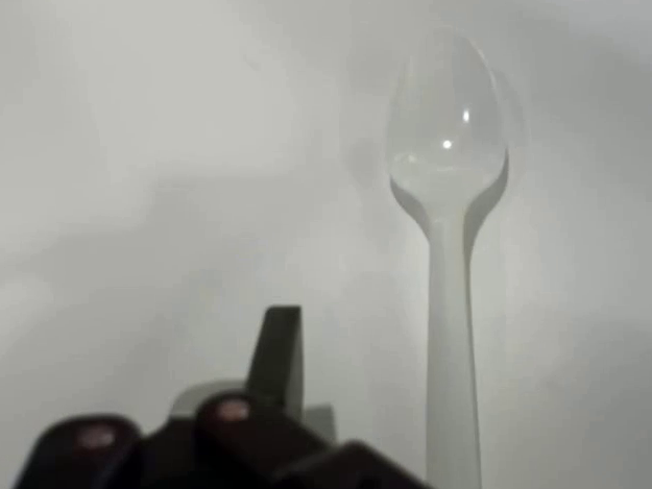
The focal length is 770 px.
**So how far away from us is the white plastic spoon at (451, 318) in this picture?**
Around 17.8 cm

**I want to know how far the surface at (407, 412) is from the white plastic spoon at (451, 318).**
Around 2.4 cm

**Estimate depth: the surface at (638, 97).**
Around 20.0 cm

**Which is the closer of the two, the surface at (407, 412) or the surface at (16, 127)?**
The surface at (407, 412)

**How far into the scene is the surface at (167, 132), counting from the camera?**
Around 22.3 cm

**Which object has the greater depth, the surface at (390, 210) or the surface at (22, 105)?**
The surface at (22, 105)

